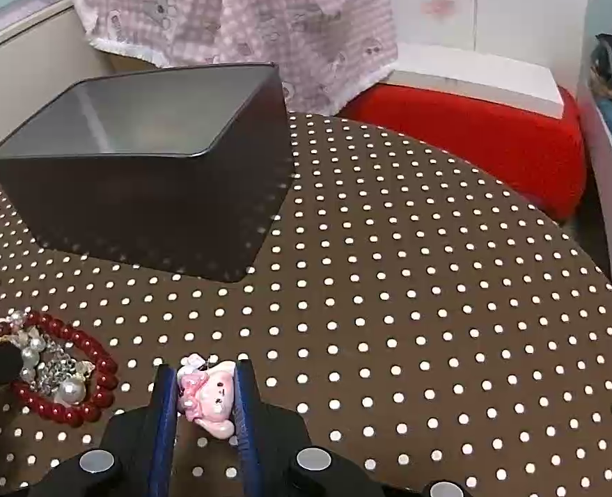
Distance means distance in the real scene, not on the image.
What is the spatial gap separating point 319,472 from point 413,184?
0.19 metres

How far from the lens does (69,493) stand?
0.189 ft

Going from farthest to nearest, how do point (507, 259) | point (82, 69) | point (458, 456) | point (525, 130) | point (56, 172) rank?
point (525, 130)
point (82, 69)
point (507, 259)
point (56, 172)
point (458, 456)

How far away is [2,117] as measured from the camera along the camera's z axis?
72.7 cm

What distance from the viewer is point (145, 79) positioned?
0.22m

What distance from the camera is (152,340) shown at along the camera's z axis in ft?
0.58

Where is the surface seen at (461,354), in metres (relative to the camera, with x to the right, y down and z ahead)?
(0.064, 0.040, 0.162)

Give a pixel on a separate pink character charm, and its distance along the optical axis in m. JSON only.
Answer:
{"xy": [212, 402], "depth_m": 0.118}

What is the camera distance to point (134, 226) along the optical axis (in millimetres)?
186

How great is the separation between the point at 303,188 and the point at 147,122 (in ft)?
0.32

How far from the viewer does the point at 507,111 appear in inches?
41.31

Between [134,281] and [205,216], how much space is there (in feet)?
0.21

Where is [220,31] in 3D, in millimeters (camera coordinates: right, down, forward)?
(-138, -404, 718)

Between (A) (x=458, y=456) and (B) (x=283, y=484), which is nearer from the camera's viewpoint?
(B) (x=283, y=484)

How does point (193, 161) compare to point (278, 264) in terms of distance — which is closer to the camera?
point (193, 161)

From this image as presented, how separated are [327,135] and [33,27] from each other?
86.9 centimetres

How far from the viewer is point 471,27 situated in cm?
122.1

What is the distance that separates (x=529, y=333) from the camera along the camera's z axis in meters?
0.17
